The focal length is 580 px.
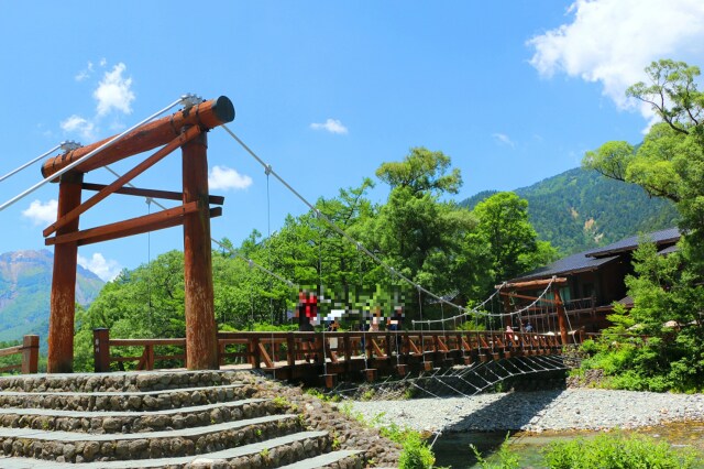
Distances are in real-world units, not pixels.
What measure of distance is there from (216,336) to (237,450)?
227 centimetres

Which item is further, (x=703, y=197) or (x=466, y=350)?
(x=703, y=197)

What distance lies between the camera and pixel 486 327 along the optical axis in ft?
95.9

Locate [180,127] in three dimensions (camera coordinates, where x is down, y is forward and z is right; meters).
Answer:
(-1.53, 8.19, -2.43)

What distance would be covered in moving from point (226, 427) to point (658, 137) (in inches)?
1045

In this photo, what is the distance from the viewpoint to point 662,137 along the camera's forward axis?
24938mm

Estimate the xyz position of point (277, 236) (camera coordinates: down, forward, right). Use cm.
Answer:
(9, 2981, -384)

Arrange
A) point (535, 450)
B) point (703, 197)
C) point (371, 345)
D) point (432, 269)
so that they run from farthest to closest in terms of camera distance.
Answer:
1. point (432, 269)
2. point (703, 197)
3. point (535, 450)
4. point (371, 345)

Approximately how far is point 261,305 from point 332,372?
16.6 meters

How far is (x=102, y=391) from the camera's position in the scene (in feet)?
22.2

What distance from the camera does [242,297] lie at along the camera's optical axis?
25172 millimetres

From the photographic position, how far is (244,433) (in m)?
6.16

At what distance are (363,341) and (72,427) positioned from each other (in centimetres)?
566

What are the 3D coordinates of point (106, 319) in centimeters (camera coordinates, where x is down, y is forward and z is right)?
(458, 3095, -1322)

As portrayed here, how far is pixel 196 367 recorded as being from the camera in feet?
24.9

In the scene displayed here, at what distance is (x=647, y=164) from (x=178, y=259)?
68.1 feet

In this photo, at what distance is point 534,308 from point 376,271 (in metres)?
8.55

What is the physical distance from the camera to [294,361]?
29.5ft

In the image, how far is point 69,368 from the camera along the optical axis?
8891mm

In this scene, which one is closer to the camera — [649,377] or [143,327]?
[649,377]

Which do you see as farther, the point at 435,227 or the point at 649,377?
the point at 435,227

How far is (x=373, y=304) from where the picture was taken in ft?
47.4

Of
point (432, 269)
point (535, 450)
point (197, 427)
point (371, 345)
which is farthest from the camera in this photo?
point (432, 269)
